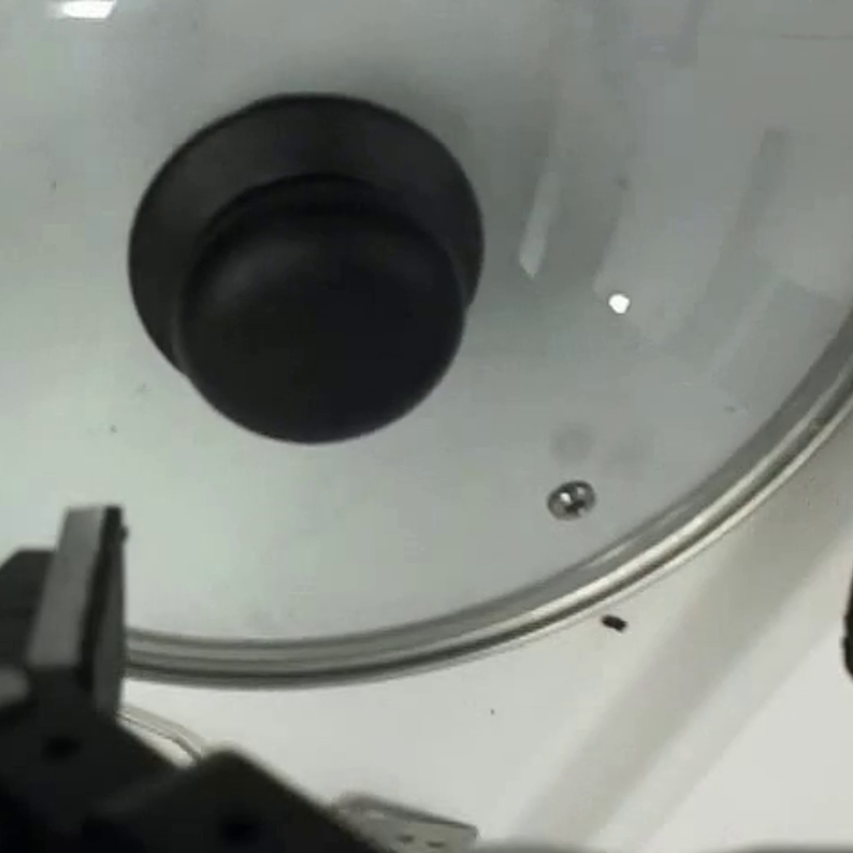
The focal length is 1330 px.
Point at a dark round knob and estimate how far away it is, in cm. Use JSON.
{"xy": [306, 225], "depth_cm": 21.1}
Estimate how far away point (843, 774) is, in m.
0.324
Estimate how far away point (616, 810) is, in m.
0.332
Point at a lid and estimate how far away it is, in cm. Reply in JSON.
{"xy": [290, 134], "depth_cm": 23.2}
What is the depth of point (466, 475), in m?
0.290
